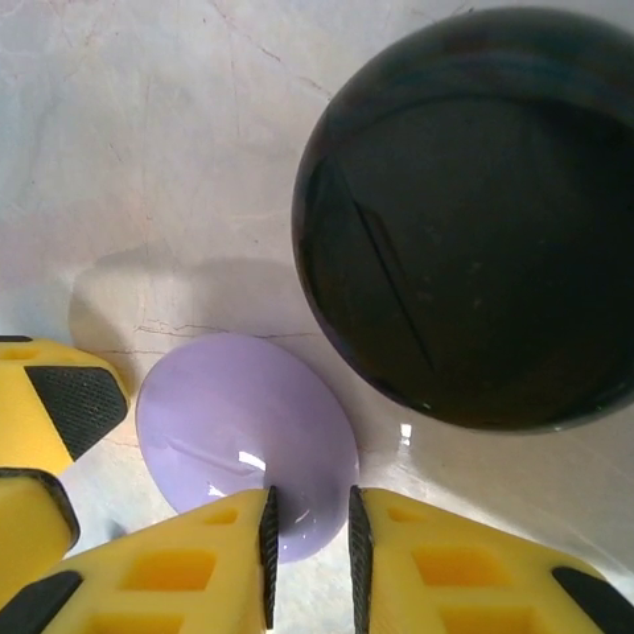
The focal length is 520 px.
TCP vertical move in camera frame for the black case at (x=507, y=218): up
the lavender case at (x=238, y=429) z distance from camera: 0.09 meters
Fingers up or down in cam image for the lavender case at (x=238, y=429): up
camera depth of the black case at (x=507, y=218): 0.05 meters
TCP lateral offset to the black case at (x=507, y=218): right 0.02 meters
